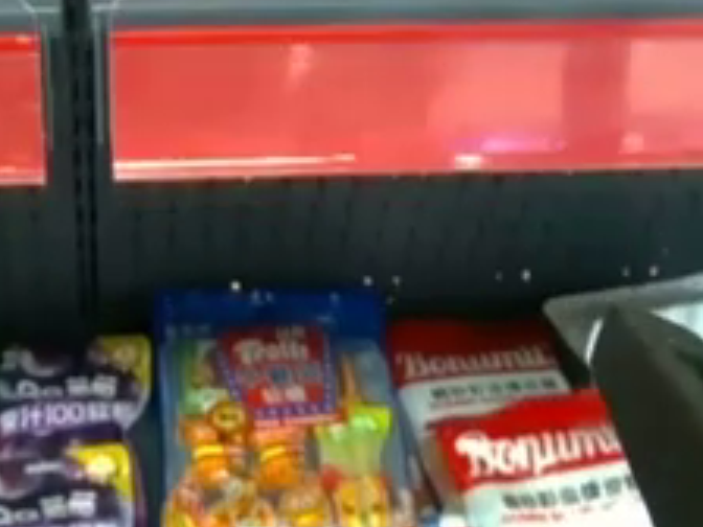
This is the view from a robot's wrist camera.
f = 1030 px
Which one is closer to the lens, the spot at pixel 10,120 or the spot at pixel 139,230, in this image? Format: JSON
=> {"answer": "spot at pixel 10,120"}
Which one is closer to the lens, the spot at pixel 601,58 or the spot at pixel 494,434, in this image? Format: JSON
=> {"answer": "spot at pixel 601,58"}
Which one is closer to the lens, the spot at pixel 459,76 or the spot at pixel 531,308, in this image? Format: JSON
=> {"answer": "spot at pixel 459,76"}
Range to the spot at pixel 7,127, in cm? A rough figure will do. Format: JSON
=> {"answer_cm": 27}
